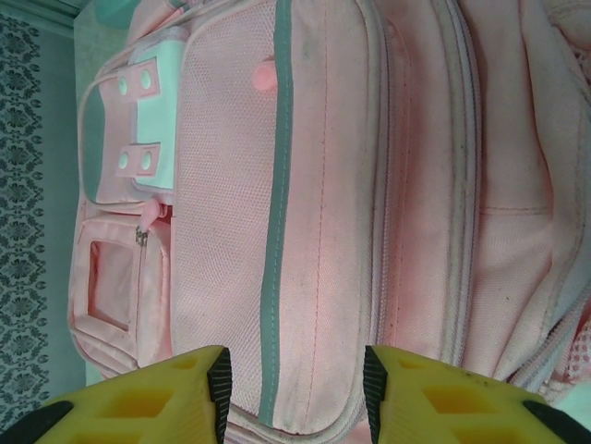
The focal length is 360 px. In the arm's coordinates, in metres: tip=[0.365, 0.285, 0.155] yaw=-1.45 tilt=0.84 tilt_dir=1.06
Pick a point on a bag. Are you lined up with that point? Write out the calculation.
Bag: pixel (379, 182)
Going straight down, the gripper lands at: (413, 314)
Offset right in the picture ≈ -0.009 m
Offset up in the picture ≈ 0.052 m
Picture right, in the arm's axes = (cos(yaw), sin(yaw)) = (cos(-1.45), sin(-1.45)) = (0.121, -0.993)
Picture up, in the arm's axes = (-sin(yaw), cos(yaw)) = (0.993, 0.121)
Move = offset right × picture right + offset up × picture up = -0.009 × (0.121, -0.993) + 0.052 × (0.993, 0.121) = (0.051, 0.015) m
Goal = tip + move = (0.365, 0.285) + (0.051, 0.015) = (0.416, 0.300) m
Length of the move = √(0.051² + 0.015²) = 0.053 m
Lined up (within 0.02 m)? 0.053 ≥ 0.02, so no
